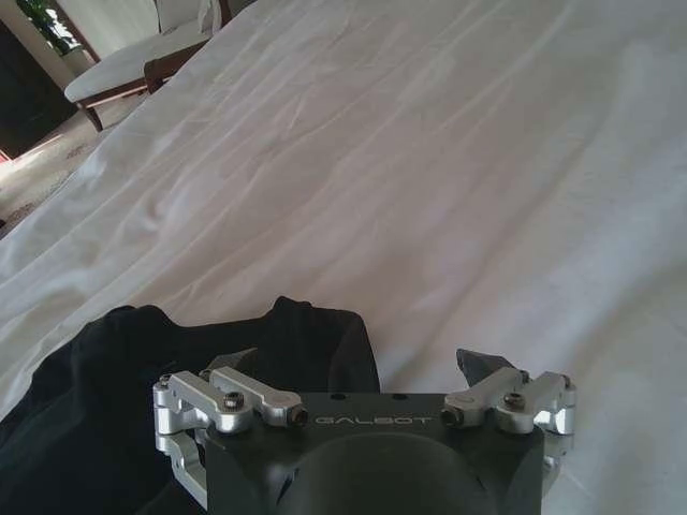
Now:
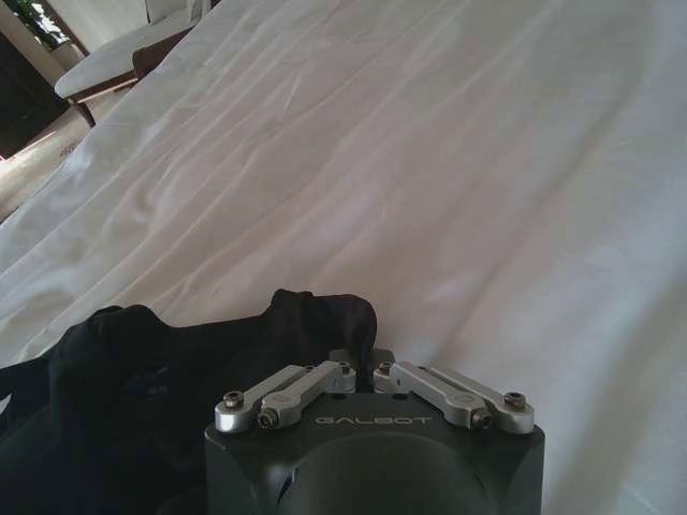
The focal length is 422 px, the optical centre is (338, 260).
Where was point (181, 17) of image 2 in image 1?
[192, 29]
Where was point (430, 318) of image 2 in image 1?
[411, 325]
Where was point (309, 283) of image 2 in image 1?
[306, 292]
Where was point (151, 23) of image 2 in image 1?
[162, 33]
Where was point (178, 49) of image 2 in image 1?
[190, 65]
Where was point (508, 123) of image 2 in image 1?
[490, 154]
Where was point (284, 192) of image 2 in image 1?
[287, 207]
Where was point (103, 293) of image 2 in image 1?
[115, 294]
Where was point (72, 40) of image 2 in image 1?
[83, 46]
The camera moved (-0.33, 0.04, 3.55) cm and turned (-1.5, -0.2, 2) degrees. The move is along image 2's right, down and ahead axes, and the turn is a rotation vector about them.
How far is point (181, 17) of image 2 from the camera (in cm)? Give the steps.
Same point in image 1: (192, 29)
Lens distortion: small
With the camera's turn undone = (192, 29) rotated by (1.5, 0.2, -2) degrees = (183, 20)
Parallax in y = 20 − 17 = 3 px, too small to triangulate
Estimated depth ≈ 286.0 cm
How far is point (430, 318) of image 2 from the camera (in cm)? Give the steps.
Same point in image 1: (411, 325)
Lens distortion: small
With the camera's turn undone = (411, 325) rotated by (1.5, 0.2, -2) degrees = (414, 311)
Parallax in x = 414 − 430 = -16 px
Pixels from centre = 414 − 338 = 76 px
Depth = (focal length × move right − pixels from centre × move ahead) / parallax = (422 × (-0.33) − 76 × 3.55) / (-16) = (-139.26 − 269.8) / (-16) = -409.06 / (-16) = 25.6 cm
